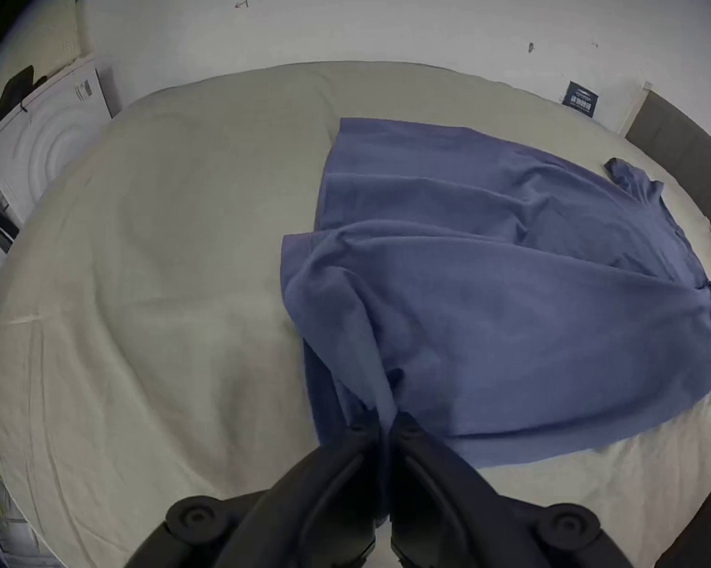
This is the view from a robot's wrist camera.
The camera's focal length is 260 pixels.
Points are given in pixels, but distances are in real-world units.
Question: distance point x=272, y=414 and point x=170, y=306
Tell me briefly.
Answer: The distance separating point x=272, y=414 and point x=170, y=306 is roughly 99 mm.

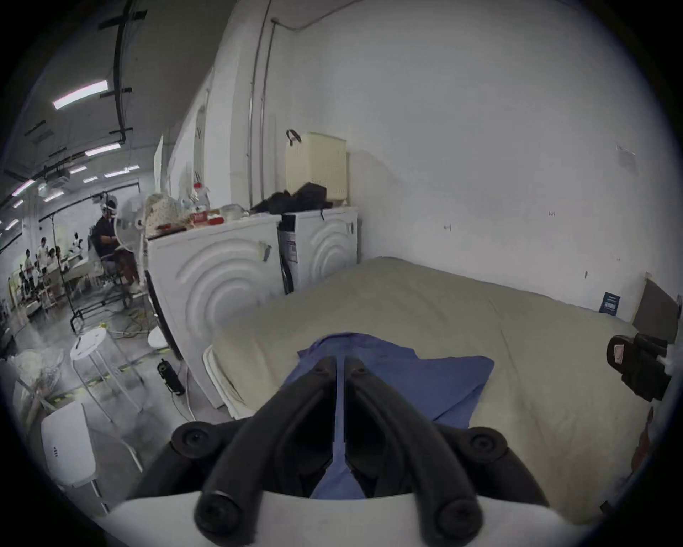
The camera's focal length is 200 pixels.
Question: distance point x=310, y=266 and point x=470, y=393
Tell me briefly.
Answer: The distance separating point x=310, y=266 and point x=470, y=393 is roughly 898 mm.

